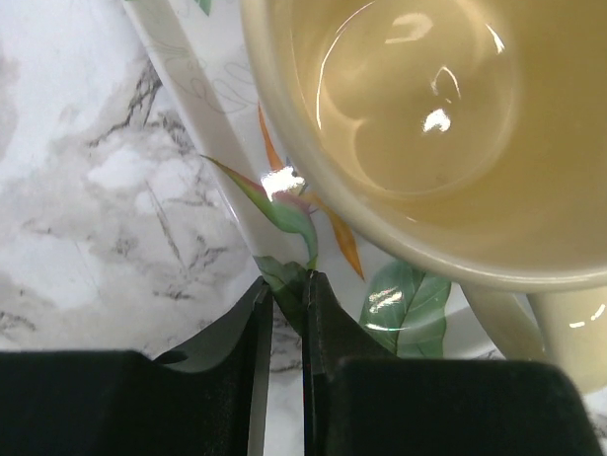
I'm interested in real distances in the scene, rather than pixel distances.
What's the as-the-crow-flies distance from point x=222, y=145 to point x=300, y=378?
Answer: 101 mm
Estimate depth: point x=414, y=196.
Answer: 143 mm
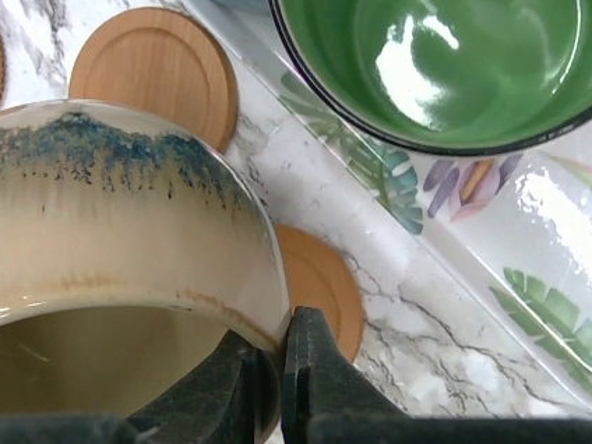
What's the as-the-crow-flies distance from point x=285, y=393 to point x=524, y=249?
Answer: 180 mm
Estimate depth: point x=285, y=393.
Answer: 86 mm
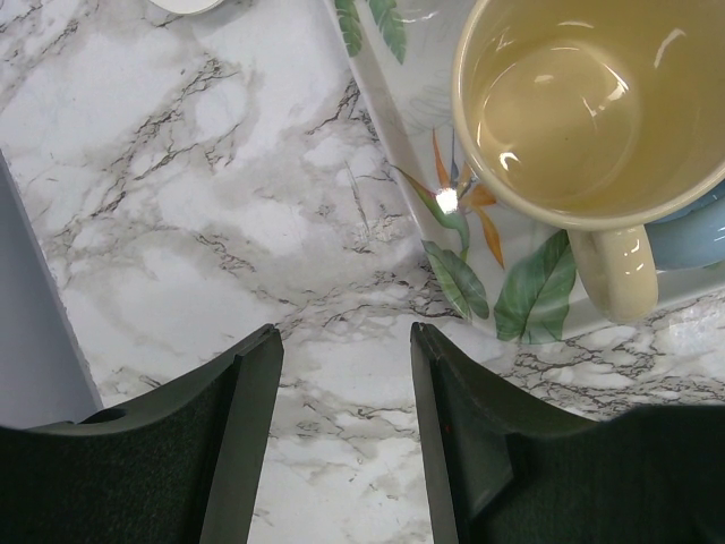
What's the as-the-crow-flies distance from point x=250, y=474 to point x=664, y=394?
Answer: 208 mm
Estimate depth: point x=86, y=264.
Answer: 283 mm
